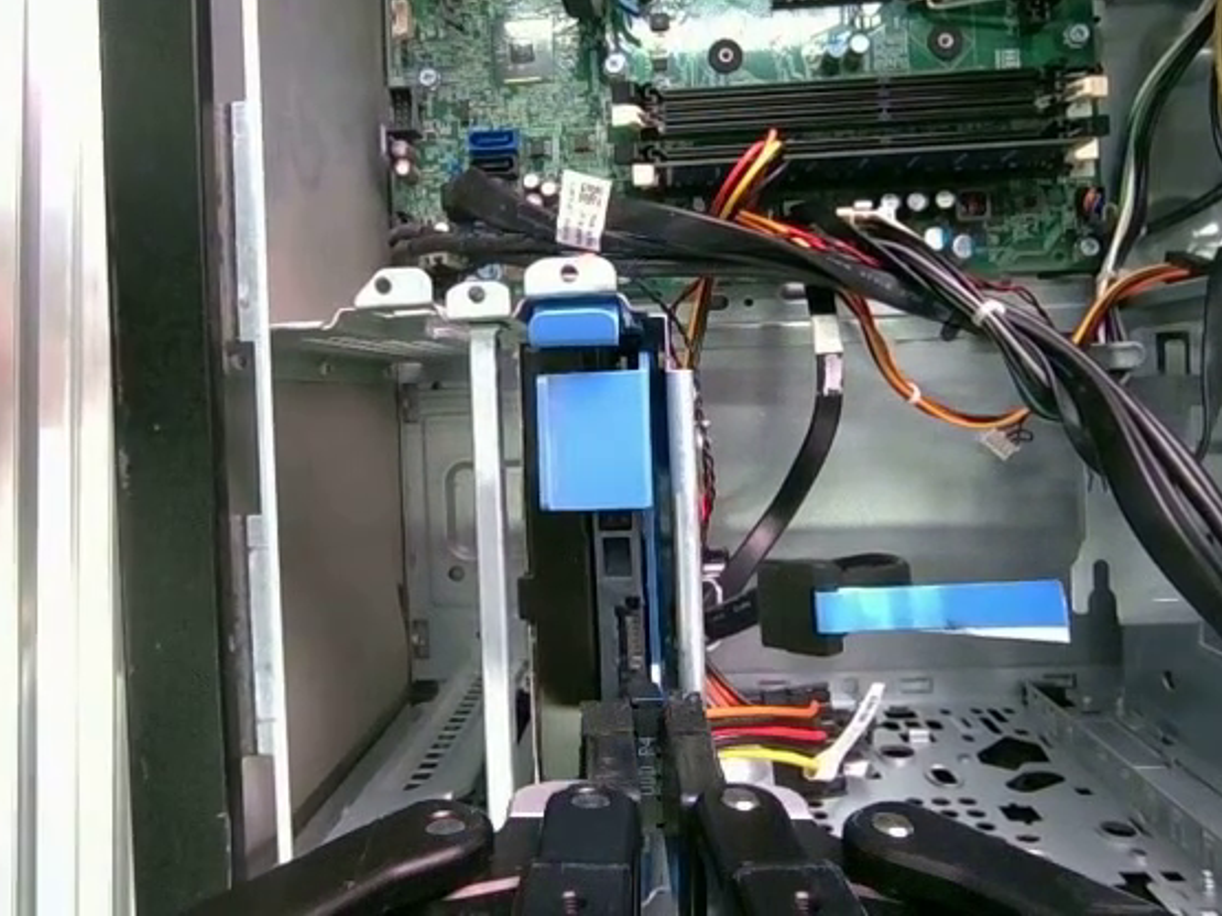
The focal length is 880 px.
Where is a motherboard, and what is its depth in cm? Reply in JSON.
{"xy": [613, 18], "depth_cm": 30.4}
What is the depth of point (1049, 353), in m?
0.23
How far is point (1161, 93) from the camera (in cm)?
28.5
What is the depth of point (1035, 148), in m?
0.27
